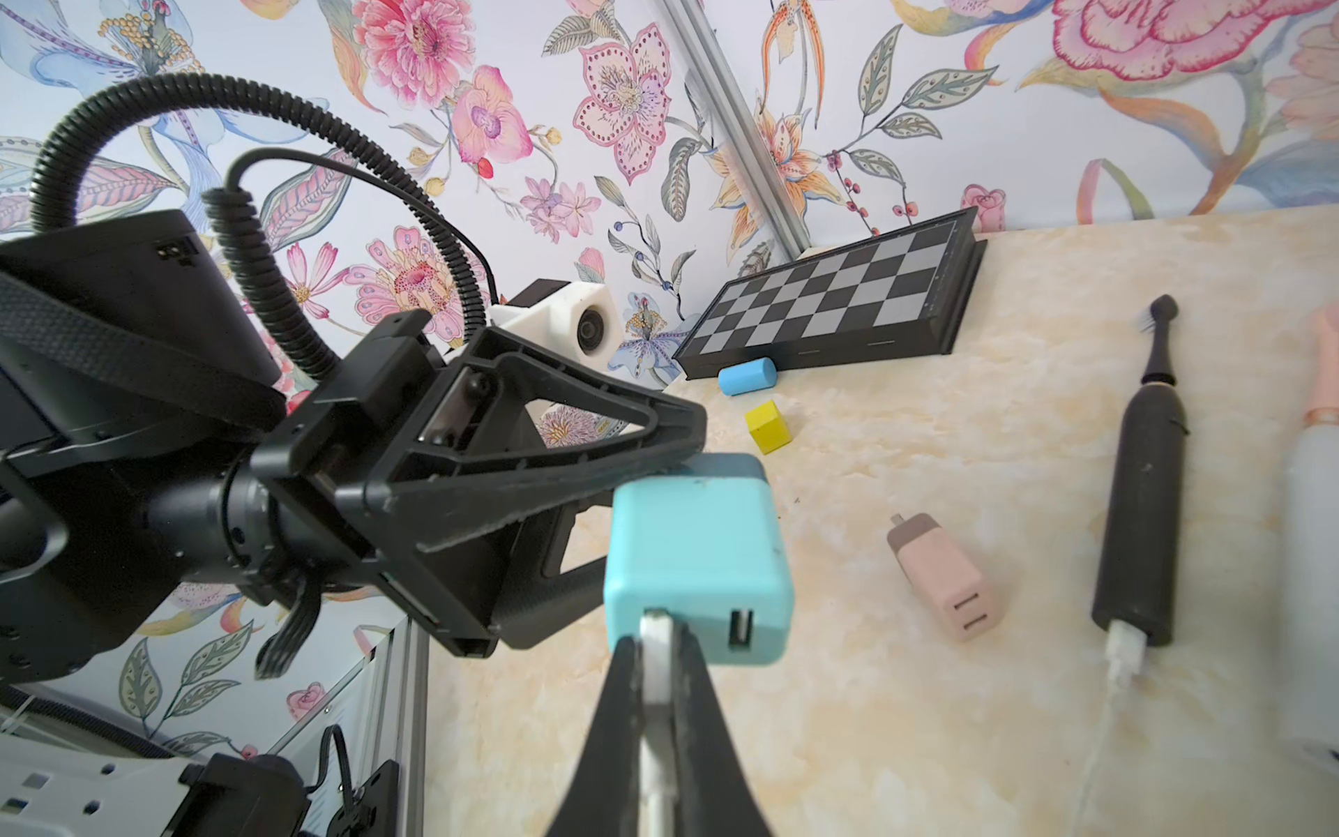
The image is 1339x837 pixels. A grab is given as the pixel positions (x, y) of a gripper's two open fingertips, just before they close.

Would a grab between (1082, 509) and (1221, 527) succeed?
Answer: Yes

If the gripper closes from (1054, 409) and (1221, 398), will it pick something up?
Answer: No

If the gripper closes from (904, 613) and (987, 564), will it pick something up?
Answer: Yes

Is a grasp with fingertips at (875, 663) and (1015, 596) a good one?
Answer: No

